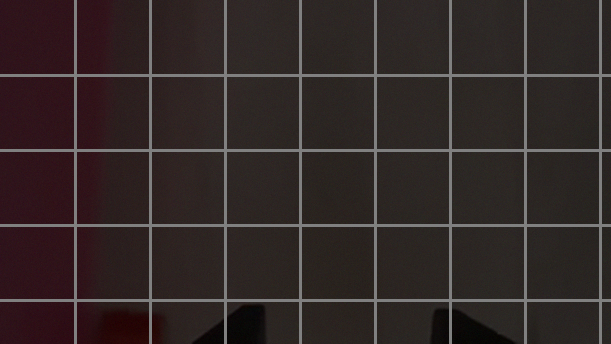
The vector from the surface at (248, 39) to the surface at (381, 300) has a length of 10 cm.
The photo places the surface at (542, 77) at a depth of 21 cm.
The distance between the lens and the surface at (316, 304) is 20 cm.
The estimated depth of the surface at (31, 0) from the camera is 20 cm.
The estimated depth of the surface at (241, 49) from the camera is 20 cm.
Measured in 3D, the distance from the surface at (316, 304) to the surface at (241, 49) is 9 cm.
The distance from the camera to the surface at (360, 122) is 20 cm.
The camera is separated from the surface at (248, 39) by 20 cm.
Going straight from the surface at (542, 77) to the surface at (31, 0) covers 17 cm.
